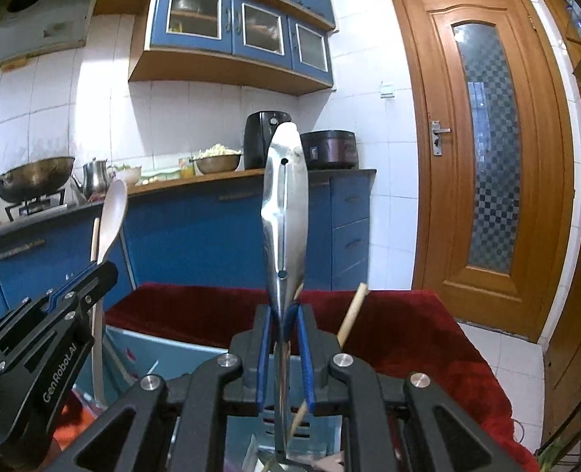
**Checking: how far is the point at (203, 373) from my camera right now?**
67mm.

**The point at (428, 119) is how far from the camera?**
1051mm.

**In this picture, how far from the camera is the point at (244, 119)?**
1310mm.

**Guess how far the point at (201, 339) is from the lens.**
301mm.

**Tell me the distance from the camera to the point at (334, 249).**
1194mm.

